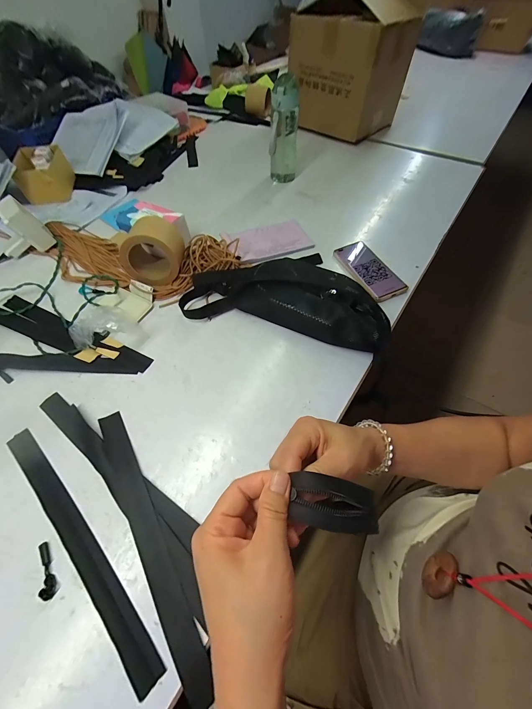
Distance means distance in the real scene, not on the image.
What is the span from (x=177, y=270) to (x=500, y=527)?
1.821 ft

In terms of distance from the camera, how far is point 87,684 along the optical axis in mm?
275

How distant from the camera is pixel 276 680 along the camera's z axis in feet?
0.492

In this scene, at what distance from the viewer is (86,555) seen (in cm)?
33.1

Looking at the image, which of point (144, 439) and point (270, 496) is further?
point (144, 439)

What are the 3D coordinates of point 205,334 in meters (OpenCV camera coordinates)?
(-0.111, -0.036, 0.507)

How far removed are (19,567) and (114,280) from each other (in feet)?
1.532

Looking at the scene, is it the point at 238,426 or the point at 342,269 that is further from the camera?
the point at 342,269

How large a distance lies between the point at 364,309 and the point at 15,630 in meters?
0.625

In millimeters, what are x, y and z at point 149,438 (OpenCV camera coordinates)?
(-170, 122, 407)

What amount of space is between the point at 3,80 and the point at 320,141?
5.426 ft

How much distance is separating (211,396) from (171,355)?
4.17 inches

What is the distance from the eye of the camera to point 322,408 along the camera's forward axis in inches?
16.77

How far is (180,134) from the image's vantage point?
93.8 centimetres

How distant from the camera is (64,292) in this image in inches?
22.23

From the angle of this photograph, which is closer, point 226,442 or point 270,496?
point 270,496

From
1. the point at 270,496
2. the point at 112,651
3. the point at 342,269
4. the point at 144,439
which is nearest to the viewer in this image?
the point at 270,496

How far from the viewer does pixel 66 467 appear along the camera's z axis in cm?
38.5

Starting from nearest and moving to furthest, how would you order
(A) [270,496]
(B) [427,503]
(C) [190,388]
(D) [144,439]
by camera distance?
(A) [270,496], (B) [427,503], (D) [144,439], (C) [190,388]

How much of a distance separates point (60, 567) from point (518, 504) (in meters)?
0.462

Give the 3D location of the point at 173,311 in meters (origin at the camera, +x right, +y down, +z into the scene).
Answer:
(-0.177, -0.082, 0.532)

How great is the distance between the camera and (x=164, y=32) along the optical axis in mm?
1682

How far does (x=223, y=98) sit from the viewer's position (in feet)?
3.314
